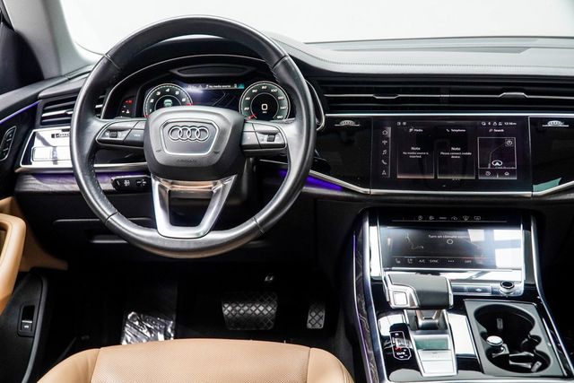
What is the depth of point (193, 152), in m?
0.914
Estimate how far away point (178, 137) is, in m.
0.914
